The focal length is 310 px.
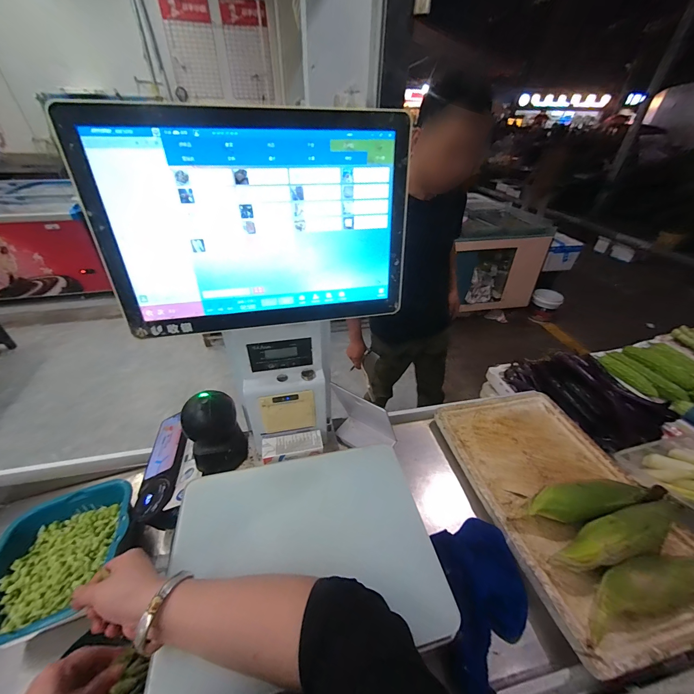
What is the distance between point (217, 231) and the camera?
371mm

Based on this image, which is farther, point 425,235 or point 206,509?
point 425,235

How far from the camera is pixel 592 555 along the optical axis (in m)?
0.522

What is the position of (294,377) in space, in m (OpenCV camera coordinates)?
(-0.093, 0.053, 0.537)

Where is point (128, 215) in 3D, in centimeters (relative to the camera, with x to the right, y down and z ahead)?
(-24.5, -14.7, 34.4)

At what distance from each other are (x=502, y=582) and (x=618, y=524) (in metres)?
0.236

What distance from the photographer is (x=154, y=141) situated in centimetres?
32.3

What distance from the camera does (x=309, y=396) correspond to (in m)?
0.540

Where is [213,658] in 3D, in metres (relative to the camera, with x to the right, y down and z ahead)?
(-0.130, 0.304, 0.299)

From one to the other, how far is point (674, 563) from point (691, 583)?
1.12 inches

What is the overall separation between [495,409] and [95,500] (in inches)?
39.21

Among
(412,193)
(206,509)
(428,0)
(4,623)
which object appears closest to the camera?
(206,509)

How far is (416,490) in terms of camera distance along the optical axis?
0.723 meters

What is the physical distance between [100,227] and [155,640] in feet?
1.473

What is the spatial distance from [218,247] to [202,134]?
4.59 inches

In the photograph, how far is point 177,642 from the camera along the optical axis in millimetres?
307

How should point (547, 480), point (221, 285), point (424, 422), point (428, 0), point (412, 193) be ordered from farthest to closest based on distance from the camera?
point (428, 0)
point (412, 193)
point (424, 422)
point (547, 480)
point (221, 285)

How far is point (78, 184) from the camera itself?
0.322m

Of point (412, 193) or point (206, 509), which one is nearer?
point (206, 509)

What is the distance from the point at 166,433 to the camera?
2.296 ft

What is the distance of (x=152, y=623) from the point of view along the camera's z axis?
309 millimetres

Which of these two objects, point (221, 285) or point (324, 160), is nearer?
point (324, 160)

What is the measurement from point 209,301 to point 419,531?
42.9 cm
